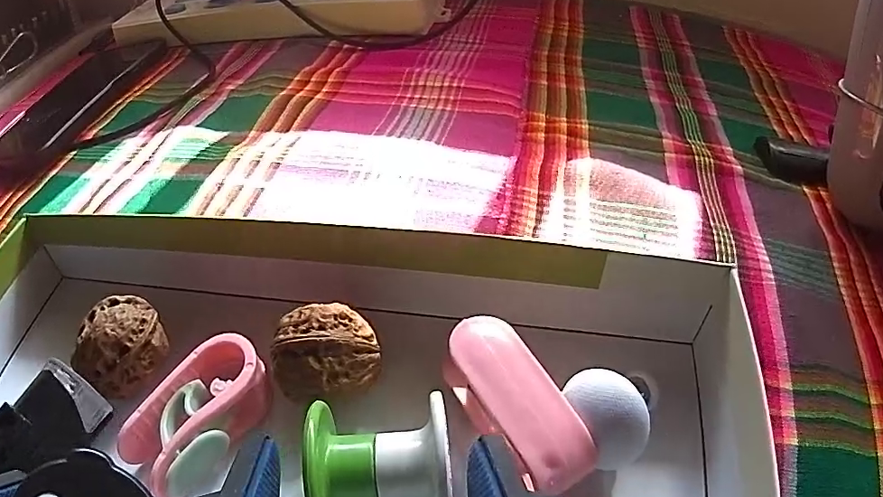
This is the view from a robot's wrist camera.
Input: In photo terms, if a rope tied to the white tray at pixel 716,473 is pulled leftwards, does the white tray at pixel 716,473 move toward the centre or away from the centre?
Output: toward the centre
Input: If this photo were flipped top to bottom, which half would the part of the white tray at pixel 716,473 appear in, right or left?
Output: right
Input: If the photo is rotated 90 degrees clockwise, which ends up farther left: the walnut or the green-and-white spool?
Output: the green-and-white spool
